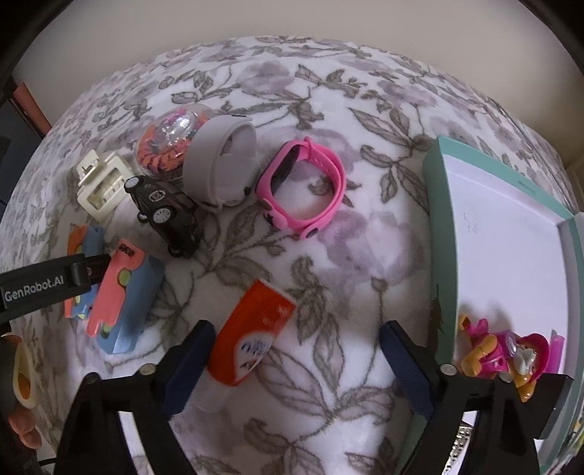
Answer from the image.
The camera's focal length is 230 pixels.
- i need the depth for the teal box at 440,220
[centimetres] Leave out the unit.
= 11.4
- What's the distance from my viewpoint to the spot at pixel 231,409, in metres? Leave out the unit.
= 0.094
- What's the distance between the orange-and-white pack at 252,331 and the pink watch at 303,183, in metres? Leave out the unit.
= 0.096
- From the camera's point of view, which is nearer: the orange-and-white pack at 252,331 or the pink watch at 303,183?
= orange-and-white pack
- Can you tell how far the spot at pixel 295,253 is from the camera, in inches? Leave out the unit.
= 5.0
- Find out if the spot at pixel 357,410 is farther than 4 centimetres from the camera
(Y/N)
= Y
